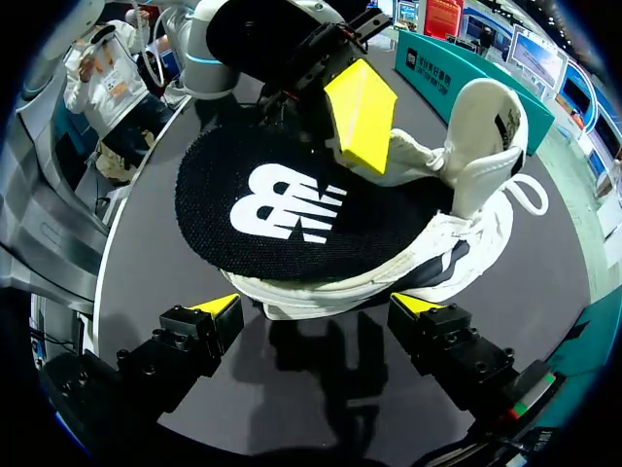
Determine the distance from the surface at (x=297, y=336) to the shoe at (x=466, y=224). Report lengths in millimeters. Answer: 157
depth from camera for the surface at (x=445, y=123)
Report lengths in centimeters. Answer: 30.8
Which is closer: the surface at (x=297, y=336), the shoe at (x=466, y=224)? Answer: shoe at (x=466, y=224)
